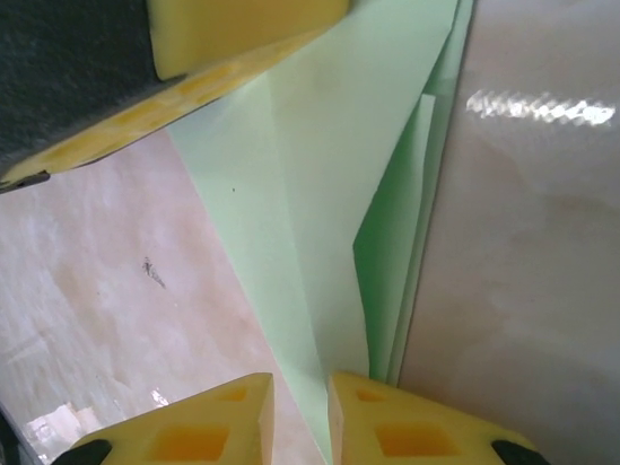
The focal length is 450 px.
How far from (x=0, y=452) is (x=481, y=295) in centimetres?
40.3

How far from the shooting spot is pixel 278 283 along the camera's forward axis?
10.2 cm

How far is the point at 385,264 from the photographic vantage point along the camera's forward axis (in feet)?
0.270

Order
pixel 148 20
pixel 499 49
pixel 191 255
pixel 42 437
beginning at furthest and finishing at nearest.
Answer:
pixel 42 437 > pixel 191 255 > pixel 499 49 > pixel 148 20

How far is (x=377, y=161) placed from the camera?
0.078m

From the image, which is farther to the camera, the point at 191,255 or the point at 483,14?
the point at 191,255

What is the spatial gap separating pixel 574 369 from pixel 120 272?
0.137 m

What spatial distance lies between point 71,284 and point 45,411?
122mm

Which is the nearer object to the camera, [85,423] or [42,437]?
[85,423]

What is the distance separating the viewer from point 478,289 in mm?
72

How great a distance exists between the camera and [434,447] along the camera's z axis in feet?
0.231

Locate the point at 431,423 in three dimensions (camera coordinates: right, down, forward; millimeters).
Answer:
(19, 30, 70)

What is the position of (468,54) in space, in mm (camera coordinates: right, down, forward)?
(23, -26, 65)

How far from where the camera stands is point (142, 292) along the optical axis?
0.146 meters

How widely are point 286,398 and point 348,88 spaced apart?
0.244 ft

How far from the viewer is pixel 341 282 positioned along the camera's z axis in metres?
0.090

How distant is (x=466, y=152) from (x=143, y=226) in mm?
102

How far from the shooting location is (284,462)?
116mm

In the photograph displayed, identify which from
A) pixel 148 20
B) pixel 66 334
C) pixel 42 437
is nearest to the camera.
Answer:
pixel 148 20

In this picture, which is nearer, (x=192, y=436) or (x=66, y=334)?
(x=192, y=436)

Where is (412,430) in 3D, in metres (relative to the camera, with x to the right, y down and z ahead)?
(0.016, 0.031, 0.071)

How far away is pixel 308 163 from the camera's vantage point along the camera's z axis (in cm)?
8.8
